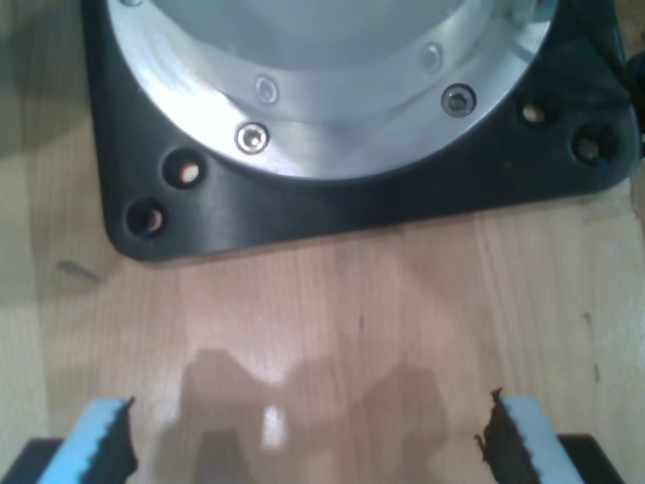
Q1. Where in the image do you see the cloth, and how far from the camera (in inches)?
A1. I'd need a view that shows the cloth, and this one doesn't.

Q2. How far is point (450, 281) from me, looking through this camera in inches? Round it.
A2. 7in

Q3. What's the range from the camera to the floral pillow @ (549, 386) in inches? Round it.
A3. I can't answer that: there isn't a floral pillow in the photo.

Q4. Locate a black base plate with one point.
A4. (333, 217)

Q5. Quick one: point (40, 120) nearer the lens than point (538, 91)?
A5. No

